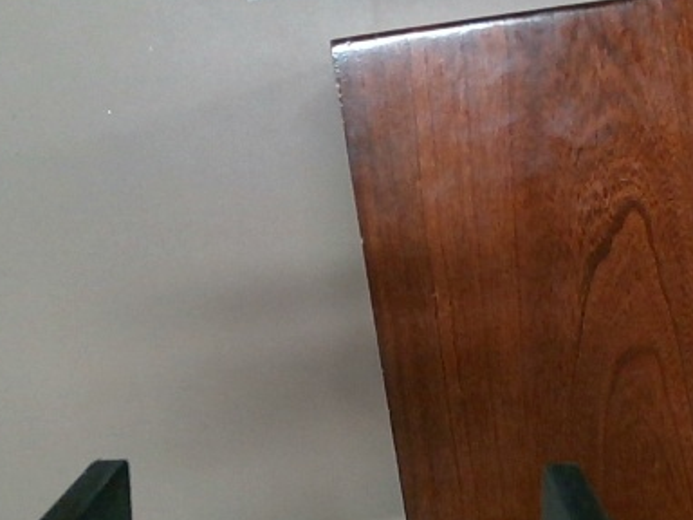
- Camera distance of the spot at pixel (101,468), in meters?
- 0.151m
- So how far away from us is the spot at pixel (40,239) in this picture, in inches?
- 24.2in
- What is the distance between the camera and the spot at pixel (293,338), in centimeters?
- 63.0cm
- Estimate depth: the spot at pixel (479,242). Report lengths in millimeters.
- 399mm
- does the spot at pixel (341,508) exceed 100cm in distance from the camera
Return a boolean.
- false
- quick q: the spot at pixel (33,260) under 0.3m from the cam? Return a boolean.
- false
